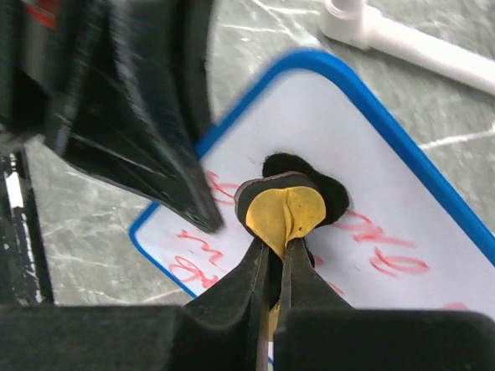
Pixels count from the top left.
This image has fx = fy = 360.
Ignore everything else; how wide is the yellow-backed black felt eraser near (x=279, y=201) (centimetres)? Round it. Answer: 3 cm
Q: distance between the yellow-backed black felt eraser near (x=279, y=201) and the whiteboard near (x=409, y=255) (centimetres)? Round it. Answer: 6 cm
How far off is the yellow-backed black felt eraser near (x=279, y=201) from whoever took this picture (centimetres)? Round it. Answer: 13 cm
